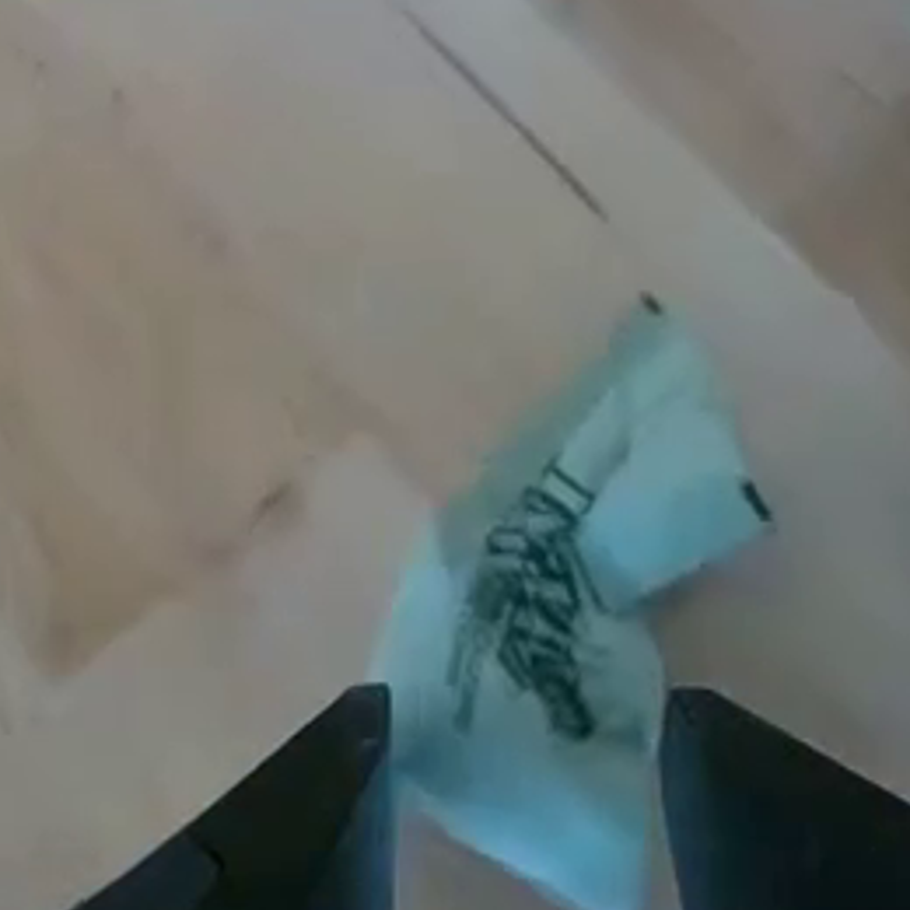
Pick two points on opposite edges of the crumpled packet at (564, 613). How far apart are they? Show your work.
Real size ~ 5.9 cm
Edge pixels: (483, 857), (665, 312)
Size in pixels = sqrt((665 - 483)**2 + (857 - 312)**2) = 575 px
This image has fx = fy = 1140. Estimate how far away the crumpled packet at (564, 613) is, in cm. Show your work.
Depth = focal length * real size / size in pixels = 1140 * 5.9 / 575 = 11.7 cm
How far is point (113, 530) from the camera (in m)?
0.12
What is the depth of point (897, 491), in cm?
11.3
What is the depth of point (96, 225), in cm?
13.1
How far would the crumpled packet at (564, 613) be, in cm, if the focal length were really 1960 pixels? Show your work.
Depth = focal length * real size / size in pixels = 1960 * 5.9 / 575 = 20.1 cm
